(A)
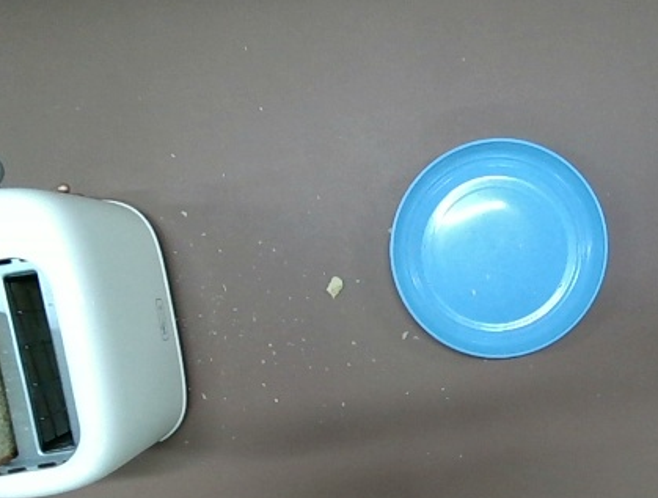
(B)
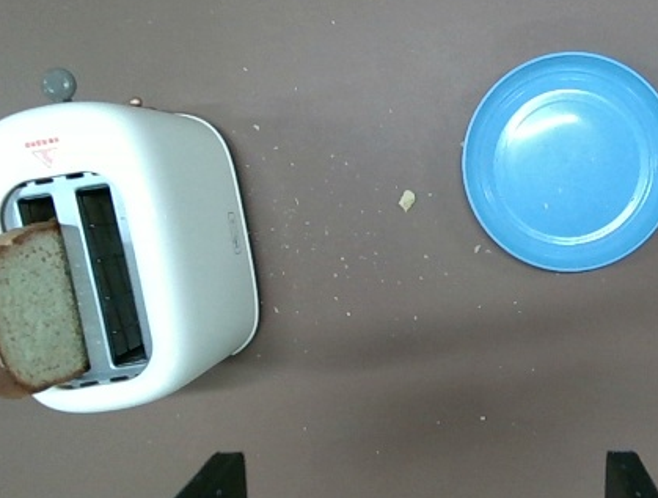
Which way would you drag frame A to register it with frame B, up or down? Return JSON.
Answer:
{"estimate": "up"}
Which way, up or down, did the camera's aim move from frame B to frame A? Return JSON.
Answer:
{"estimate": "up"}
